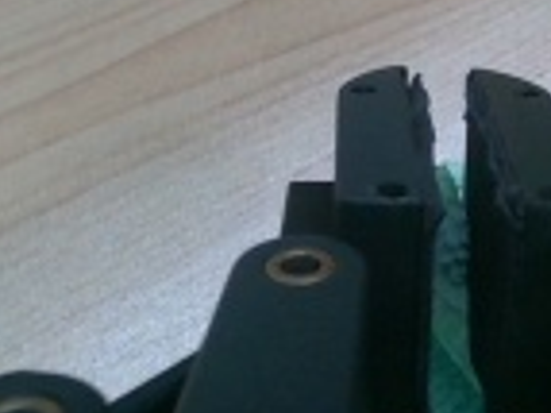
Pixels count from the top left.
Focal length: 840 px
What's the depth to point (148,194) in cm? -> 14.1 cm
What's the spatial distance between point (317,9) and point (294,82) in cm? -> 1.7 cm
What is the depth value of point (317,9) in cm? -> 15.6 cm
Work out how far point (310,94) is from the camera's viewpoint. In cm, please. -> 14.9 cm
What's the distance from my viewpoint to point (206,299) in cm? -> 13.5 cm
